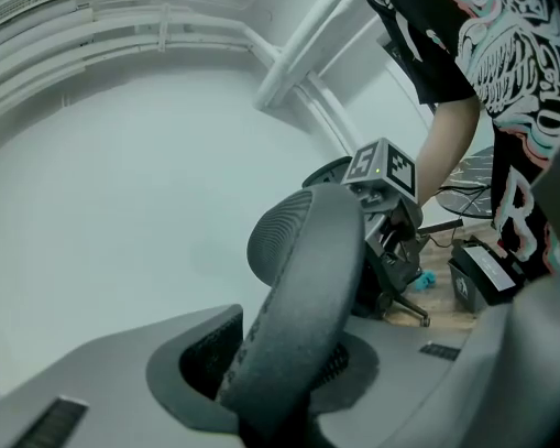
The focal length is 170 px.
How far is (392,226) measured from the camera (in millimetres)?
202

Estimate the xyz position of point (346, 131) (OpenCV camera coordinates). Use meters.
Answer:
(0.610, -0.818, 1.344)

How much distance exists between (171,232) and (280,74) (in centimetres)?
148.6

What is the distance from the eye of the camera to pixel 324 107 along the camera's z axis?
1355mm

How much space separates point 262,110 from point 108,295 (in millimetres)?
1913

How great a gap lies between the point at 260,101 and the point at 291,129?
42.1cm

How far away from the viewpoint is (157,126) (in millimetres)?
873

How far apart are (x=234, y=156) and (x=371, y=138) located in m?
1.25

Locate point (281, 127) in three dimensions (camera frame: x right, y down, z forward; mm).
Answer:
(31, -976, 1530)

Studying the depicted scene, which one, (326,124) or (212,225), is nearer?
(212,225)

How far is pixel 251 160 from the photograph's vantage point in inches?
49.00

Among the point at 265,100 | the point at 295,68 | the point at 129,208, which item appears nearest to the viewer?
the point at 129,208

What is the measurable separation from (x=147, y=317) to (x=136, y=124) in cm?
125.6

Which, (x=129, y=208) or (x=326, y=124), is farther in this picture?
(x=326, y=124)

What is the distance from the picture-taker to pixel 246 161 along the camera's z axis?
1218 millimetres

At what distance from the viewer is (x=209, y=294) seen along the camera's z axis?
2.867 ft

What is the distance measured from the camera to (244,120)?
4.276 ft

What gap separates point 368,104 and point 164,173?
5.762 ft

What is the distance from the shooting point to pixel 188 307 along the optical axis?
788mm

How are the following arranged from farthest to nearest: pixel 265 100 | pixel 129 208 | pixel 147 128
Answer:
pixel 265 100
pixel 147 128
pixel 129 208

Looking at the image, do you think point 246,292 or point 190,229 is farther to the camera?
point 246,292

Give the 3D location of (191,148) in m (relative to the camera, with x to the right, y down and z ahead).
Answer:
(-0.606, -0.538, 0.993)

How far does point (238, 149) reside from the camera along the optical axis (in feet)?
3.94
